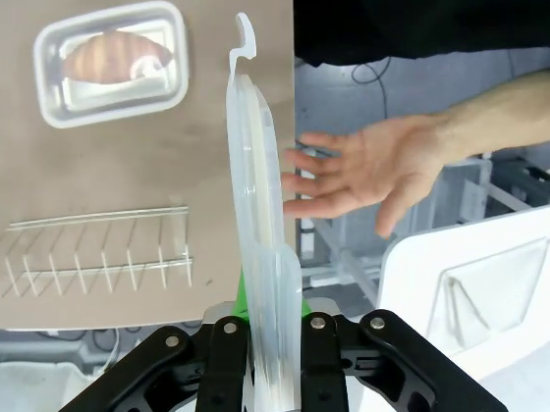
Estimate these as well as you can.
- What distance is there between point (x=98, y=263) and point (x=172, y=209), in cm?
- 15.4 centimetres
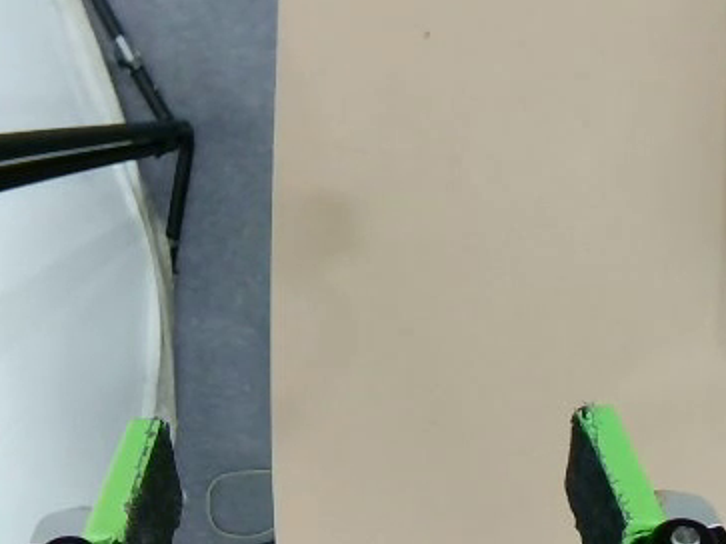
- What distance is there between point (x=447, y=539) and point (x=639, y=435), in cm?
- 13.4 centimetres
